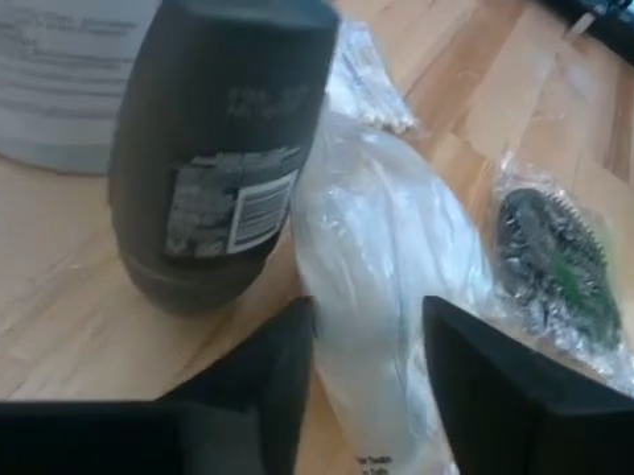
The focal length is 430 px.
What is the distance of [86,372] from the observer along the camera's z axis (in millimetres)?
131

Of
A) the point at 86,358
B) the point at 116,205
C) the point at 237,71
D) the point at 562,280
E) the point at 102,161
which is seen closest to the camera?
the point at 237,71

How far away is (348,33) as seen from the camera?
25.7 centimetres

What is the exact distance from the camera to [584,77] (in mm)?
370

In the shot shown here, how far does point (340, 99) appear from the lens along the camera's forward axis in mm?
211

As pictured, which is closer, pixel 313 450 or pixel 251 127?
pixel 251 127

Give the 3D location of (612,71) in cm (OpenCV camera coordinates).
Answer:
(28.4, -15.9, 39.7)

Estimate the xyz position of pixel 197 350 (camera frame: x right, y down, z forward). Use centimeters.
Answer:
(-4.0, 3.8, 14.5)

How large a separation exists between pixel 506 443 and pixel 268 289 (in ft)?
0.367

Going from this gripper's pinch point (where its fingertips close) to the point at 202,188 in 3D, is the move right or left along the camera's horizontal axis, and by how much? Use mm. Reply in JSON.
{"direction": "left", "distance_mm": 37}

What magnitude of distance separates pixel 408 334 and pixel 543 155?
0.732 ft

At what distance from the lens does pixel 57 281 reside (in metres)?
0.142

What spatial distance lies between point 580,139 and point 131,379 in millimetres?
331

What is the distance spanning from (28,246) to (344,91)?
15.1cm

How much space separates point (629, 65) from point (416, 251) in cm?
44.9

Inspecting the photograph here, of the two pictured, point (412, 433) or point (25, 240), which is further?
point (25, 240)

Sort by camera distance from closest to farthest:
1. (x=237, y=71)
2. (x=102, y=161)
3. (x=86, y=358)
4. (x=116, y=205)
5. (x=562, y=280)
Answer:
(x=237, y=71), (x=116, y=205), (x=86, y=358), (x=102, y=161), (x=562, y=280)

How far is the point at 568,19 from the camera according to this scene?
1.390 ft

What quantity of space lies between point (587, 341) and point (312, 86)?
20.2cm

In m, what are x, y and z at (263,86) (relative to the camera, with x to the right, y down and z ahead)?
(-0.009, -0.025, 0.071)

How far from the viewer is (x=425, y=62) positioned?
11.40 inches

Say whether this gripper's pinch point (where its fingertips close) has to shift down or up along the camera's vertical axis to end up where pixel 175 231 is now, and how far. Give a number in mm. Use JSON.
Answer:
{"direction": "up", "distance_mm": 21}

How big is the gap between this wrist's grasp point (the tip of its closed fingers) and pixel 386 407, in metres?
0.026

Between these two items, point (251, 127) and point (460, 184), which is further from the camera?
point (460, 184)

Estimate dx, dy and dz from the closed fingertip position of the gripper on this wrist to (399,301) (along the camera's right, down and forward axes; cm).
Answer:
(0.8, -0.2, 0.9)

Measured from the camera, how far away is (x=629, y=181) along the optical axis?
0.303 m

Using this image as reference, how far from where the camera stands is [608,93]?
0.369m
